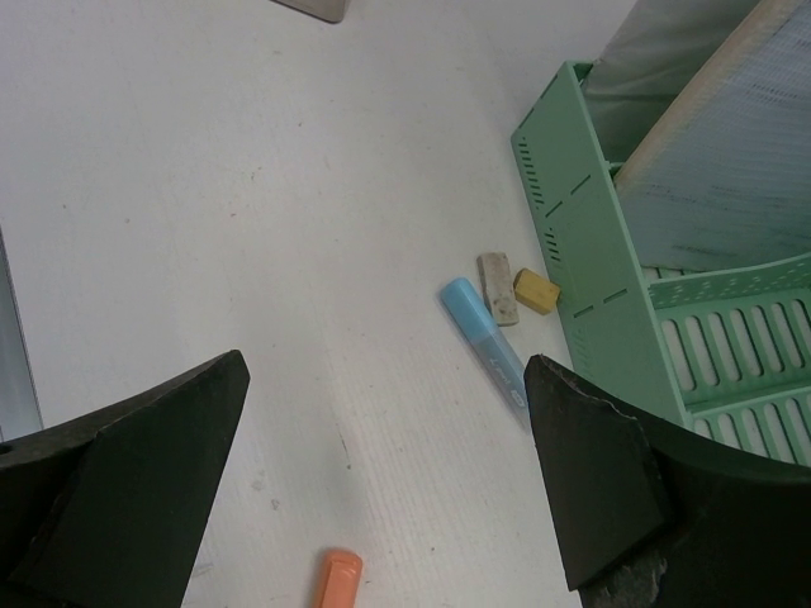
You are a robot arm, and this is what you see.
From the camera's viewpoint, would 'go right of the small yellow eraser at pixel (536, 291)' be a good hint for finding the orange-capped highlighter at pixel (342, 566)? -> No
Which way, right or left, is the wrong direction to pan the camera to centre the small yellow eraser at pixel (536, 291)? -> Left
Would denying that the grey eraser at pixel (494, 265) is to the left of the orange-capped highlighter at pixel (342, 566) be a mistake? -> No
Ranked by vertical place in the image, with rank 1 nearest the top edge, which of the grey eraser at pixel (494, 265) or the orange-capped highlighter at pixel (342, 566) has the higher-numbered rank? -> The orange-capped highlighter
